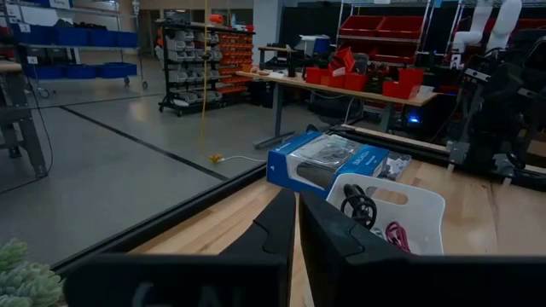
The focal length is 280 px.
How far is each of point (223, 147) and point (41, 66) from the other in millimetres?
3161

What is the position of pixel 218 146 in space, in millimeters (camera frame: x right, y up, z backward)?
(-627, 109, -3084)

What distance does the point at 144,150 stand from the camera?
284.3cm

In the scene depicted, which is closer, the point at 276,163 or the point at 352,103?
the point at 276,163

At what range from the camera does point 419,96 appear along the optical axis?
220.0cm

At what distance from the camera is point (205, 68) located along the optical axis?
12.980 ft

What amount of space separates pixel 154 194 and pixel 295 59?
6.476ft

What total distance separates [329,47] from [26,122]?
3.841m

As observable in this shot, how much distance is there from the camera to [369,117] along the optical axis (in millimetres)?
3470

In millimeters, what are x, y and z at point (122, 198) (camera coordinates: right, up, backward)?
(-1136, -314, -2042)

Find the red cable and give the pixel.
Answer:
[397, 236]

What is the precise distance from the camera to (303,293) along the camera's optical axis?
29.3 centimetres

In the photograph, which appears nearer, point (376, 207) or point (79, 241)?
point (376, 207)

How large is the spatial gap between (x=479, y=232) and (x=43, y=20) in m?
5.367

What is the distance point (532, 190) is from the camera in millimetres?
582

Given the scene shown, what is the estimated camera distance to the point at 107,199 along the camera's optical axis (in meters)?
2.018

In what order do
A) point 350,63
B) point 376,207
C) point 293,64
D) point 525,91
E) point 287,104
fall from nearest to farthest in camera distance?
point 376,207, point 525,91, point 350,63, point 293,64, point 287,104

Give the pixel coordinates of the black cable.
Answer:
(360, 205)

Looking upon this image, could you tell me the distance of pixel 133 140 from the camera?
3.064m
